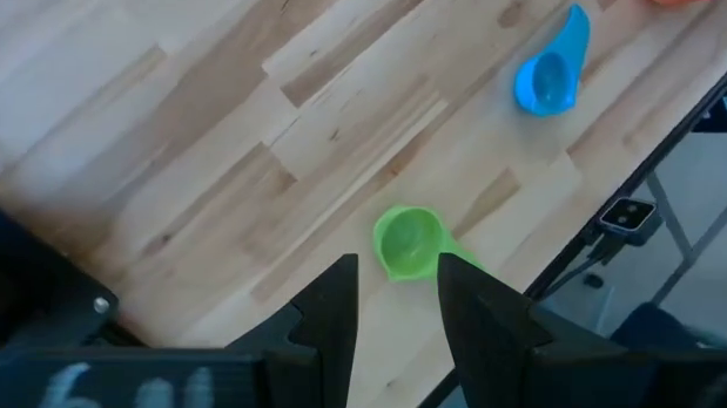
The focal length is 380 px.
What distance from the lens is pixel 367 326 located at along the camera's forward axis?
14.77 inches

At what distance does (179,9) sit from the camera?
278mm

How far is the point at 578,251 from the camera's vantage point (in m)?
0.453

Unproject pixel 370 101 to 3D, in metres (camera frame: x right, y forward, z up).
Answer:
(0.006, 0.337, 0.091)

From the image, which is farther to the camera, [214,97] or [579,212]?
[579,212]

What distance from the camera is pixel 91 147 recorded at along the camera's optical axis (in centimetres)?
27.4

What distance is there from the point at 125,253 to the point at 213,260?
0.064 meters

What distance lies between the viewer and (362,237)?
0.357 meters

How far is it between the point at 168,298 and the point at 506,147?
347mm

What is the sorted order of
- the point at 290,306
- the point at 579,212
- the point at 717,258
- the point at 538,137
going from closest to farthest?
the point at 290,306 → the point at 538,137 → the point at 579,212 → the point at 717,258

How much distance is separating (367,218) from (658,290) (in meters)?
2.227

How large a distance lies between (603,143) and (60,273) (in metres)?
0.534

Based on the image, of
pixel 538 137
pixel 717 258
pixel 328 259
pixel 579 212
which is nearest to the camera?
pixel 328 259

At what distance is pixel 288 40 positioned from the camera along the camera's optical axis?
306mm

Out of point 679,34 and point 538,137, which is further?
point 679,34

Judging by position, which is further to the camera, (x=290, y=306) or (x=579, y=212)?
(x=579, y=212)

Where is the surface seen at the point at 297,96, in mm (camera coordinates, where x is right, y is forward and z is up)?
(-54, 316, 89)

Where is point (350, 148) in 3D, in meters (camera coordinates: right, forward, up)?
(-0.011, 0.339, 0.049)

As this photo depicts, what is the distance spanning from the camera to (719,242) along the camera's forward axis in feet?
6.680

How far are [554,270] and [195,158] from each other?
404mm

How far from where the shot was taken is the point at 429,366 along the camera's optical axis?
41.0 cm

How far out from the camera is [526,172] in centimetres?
40.8

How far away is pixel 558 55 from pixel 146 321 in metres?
0.439
